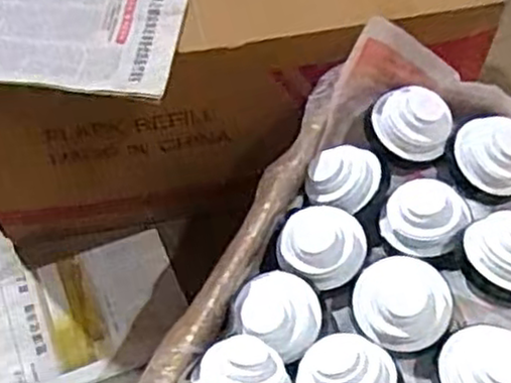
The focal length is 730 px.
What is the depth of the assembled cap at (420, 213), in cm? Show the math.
Endpoints: (379, 219), (473, 219)
True span ≈ 8.8 cm
Span in pixels = 473 − 379 = 94 px
Distance from the camera = focal length × true span / span in pixels = 730 × 8.8 / 94 = 68.3 cm
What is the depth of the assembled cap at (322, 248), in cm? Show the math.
Endpoints: (276, 248), (367, 248)
True span ≈ 8.2 cm
Span in pixels = 367 − 276 = 91 px
Distance from the camera = focal length × true span / span in pixels = 730 × 8.2 / 91 = 65.8 cm
